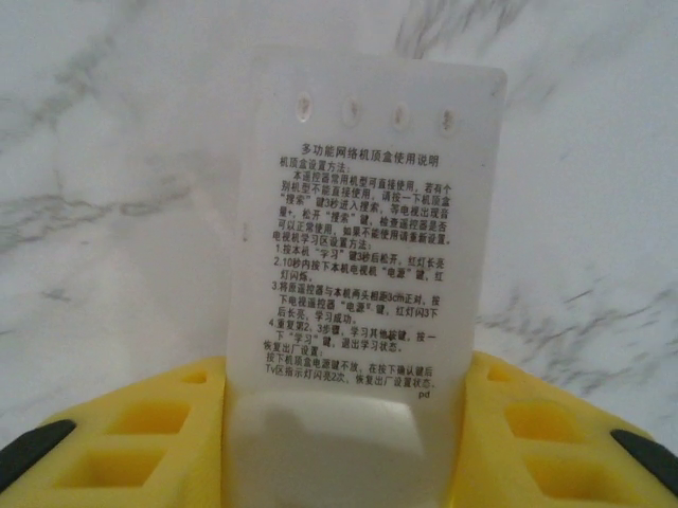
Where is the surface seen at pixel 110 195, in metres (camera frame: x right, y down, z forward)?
(-0.062, -0.015, 0.112)

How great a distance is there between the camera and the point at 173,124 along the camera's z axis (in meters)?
0.112

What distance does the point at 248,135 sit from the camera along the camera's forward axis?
0.249ft

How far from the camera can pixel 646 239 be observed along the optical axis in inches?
4.83

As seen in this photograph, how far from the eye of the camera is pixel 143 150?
0.112 m

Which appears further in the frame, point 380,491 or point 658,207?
point 658,207

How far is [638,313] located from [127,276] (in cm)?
14.9

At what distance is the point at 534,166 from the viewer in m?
0.119

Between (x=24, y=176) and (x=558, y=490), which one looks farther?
(x=24, y=176)

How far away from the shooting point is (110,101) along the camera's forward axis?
4.36 inches

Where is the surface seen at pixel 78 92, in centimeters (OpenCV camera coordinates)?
(-6.9, -4.3, 11.0)

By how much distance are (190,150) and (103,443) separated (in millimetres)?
77

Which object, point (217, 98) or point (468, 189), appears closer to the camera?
point (468, 189)

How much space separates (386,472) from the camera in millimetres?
78

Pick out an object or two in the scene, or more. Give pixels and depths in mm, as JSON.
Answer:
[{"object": "remote", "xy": [364, 233], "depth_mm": 75}]

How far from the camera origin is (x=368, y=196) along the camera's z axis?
7.5cm

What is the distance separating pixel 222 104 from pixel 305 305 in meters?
0.067

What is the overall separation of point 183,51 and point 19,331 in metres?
0.088
